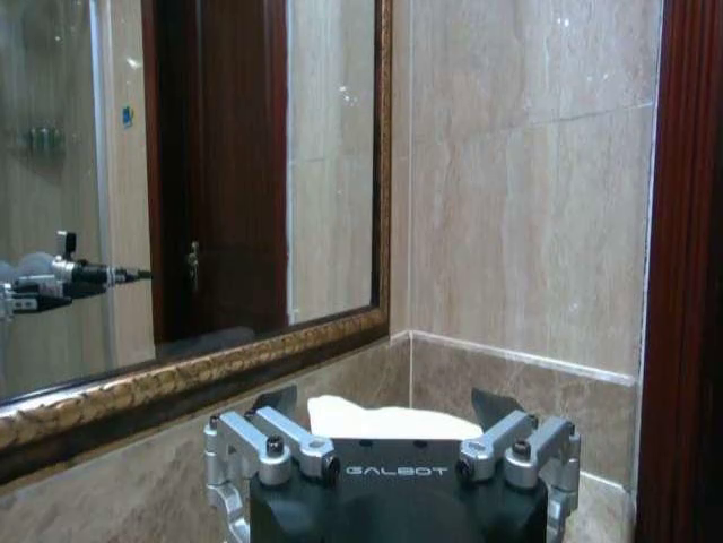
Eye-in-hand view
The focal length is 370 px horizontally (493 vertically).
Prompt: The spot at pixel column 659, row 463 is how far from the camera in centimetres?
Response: 50.8 centimeters, roughly.

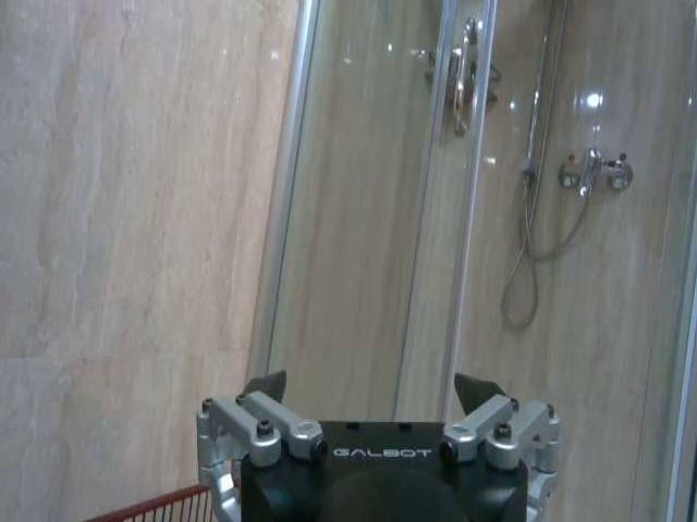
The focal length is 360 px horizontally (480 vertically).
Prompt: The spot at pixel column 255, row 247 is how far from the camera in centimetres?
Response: 81.3 centimeters, roughly.

